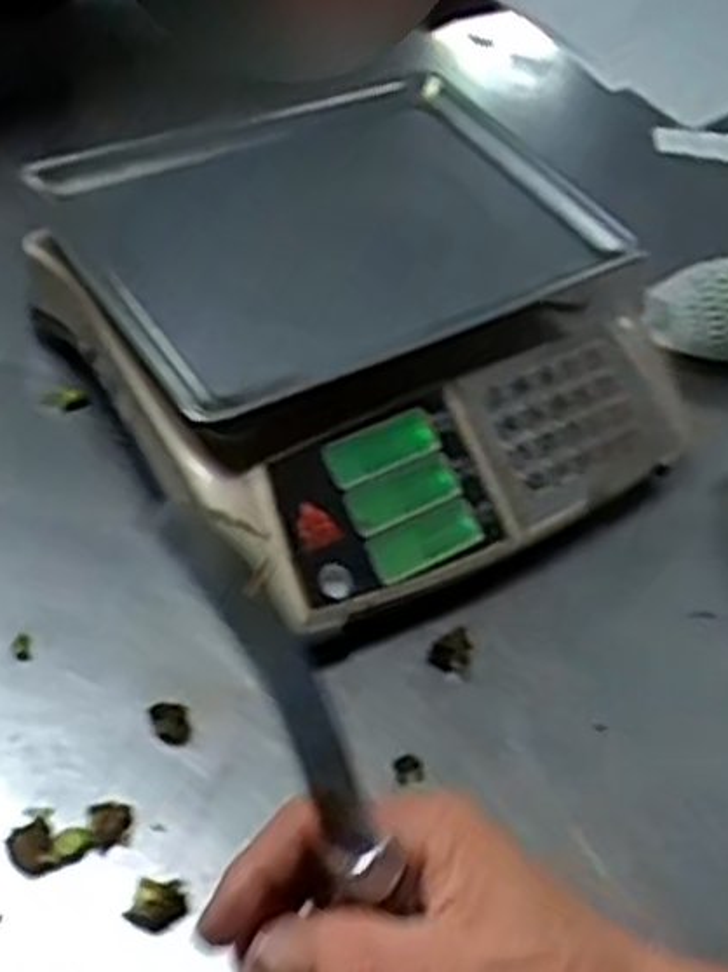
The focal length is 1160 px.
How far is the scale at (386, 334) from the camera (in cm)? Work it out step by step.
Edge pixels: (126, 431), (621, 221)
True span ≈ 34.8 cm
Span in the image = √((621 − 126)² + (431 − 221)²) = 538 px
Depth = focal length × true span / span in the image = 1160 × 34.8 / 538 = 75.0 cm
